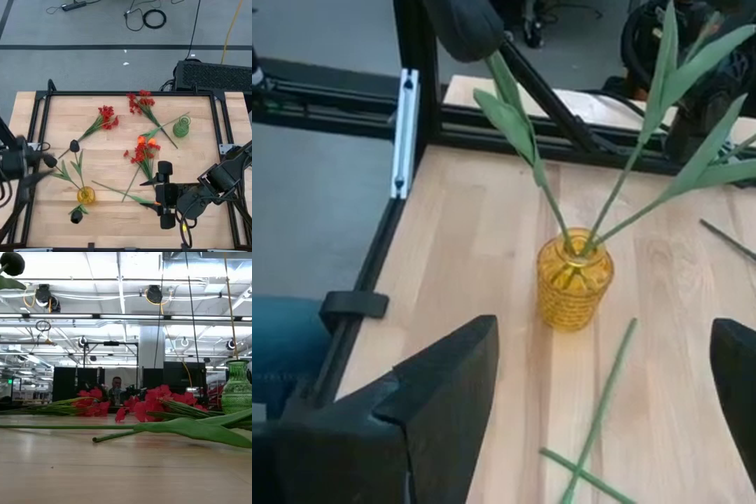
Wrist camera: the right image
Suppose you drive the end effector forward by 600mm. Would you still come up short of the yellow vase @ (574, 284)?
No.

How far do I shift left or right to line up with the yellow vase @ (574, 284), in mm?
3mm to the left.

